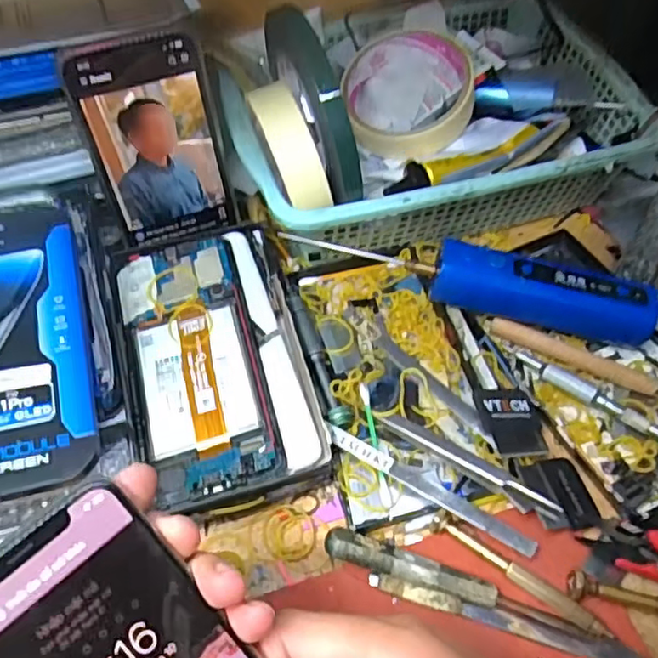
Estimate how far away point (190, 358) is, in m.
0.353
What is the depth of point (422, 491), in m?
0.334
